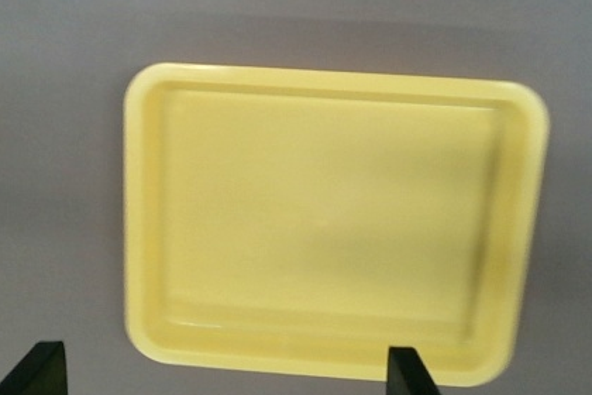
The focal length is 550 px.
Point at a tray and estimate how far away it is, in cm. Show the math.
Position in the image: (323, 219)
Opposite edges: (126, 212), (530, 236)
Size in pixels = sqrt((530 - 126)^2 + (236 - 212)^2) = 405 px
Physical size: about 33.2 cm
Depth = focal length * physical size / size in pixels = 550 * 33.2 / 405 = 45.1 cm
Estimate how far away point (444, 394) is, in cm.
50.7
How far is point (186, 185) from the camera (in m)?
0.479
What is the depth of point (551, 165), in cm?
45.6
